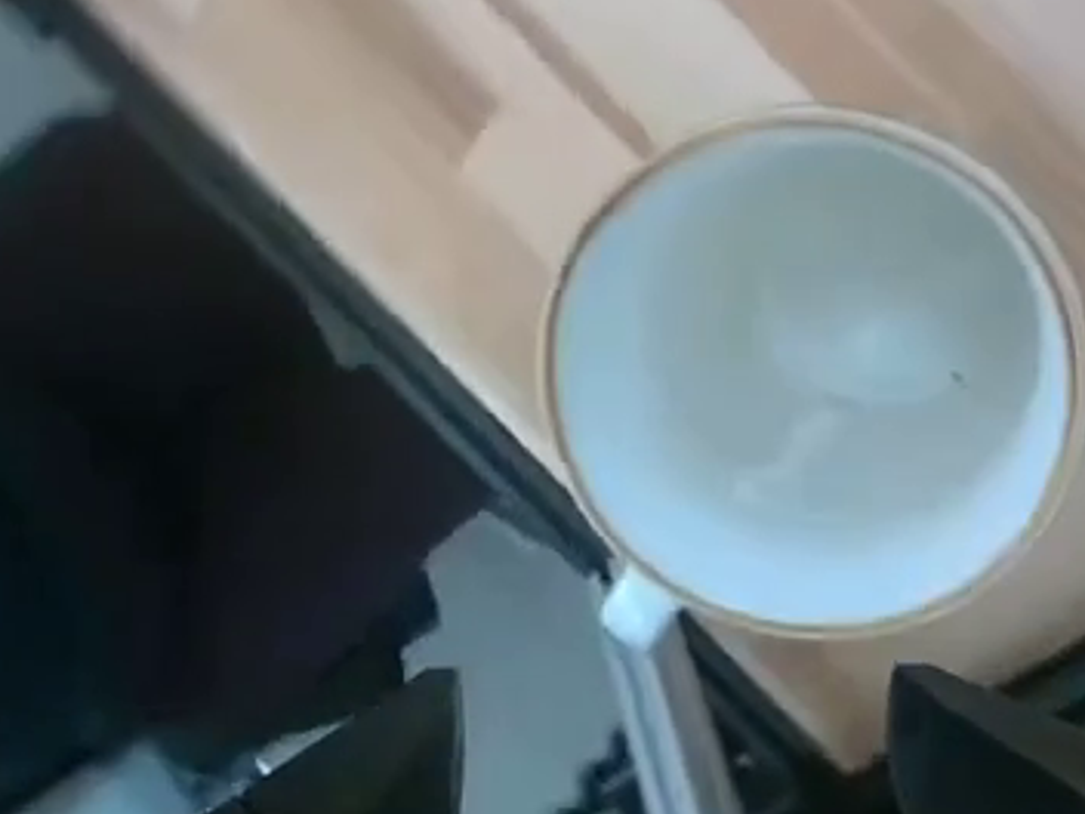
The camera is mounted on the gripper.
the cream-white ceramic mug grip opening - 93mm.
